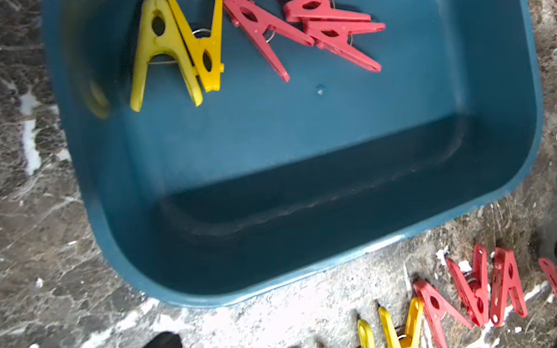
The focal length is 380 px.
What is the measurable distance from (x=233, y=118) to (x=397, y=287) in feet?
0.522

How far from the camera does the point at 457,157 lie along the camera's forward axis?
0.256 meters

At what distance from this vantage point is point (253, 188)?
244 millimetres

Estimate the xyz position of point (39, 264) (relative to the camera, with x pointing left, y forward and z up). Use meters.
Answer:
(0.118, 0.233, -0.041)

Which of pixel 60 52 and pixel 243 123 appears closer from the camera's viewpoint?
pixel 60 52

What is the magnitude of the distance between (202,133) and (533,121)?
0.200 m

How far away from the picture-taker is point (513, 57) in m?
0.207

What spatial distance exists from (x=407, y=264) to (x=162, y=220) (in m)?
0.165

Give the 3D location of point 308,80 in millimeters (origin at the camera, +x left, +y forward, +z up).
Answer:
(-20, 244, 57)

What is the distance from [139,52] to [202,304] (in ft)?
0.407

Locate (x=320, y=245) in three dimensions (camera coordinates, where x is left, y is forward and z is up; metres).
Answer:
(-0.023, 0.202, -0.034)

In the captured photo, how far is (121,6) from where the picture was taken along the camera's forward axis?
21.6cm

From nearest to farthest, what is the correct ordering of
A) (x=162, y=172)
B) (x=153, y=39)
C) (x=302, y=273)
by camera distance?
(x=302, y=273)
(x=153, y=39)
(x=162, y=172)

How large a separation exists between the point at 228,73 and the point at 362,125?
0.091 metres

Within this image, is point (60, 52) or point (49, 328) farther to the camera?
point (49, 328)

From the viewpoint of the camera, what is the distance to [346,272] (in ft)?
0.865

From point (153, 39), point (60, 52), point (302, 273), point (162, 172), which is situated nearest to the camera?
point (60, 52)

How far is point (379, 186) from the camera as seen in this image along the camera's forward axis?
252 mm

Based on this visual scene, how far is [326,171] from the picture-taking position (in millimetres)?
250

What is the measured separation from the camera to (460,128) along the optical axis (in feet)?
0.853

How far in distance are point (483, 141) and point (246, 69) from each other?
165 millimetres

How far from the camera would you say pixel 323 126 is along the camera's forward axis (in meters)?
0.248

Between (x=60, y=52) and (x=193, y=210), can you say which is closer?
(x=60, y=52)
